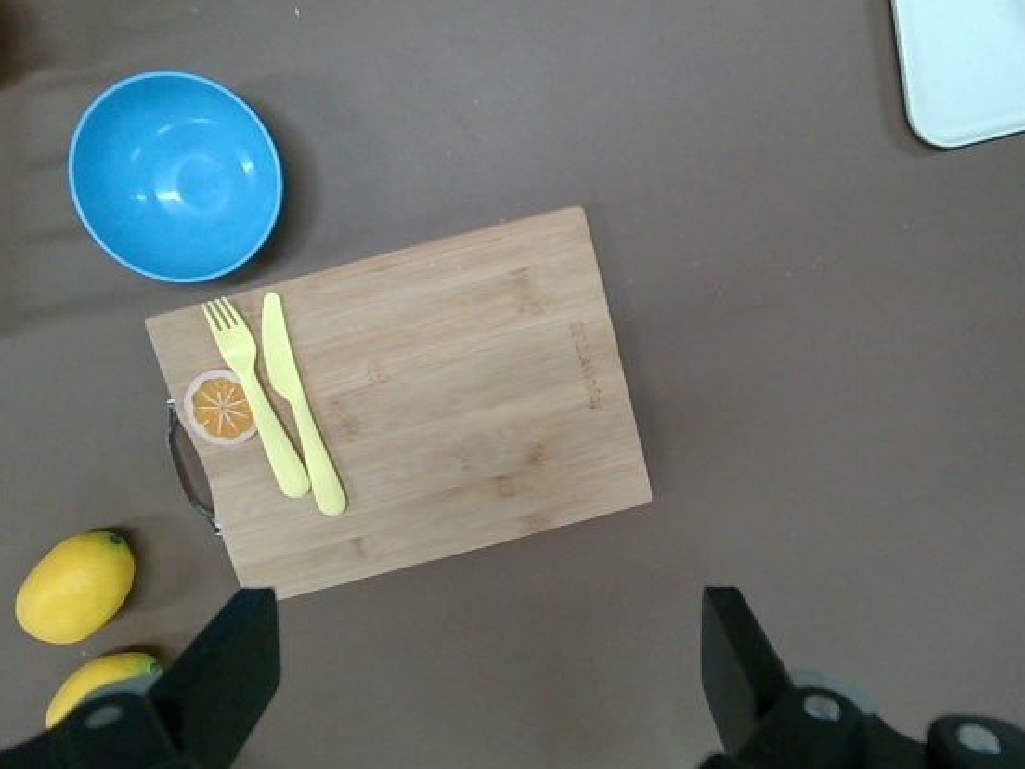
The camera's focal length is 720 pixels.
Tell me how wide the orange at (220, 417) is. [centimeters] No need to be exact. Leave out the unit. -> 4
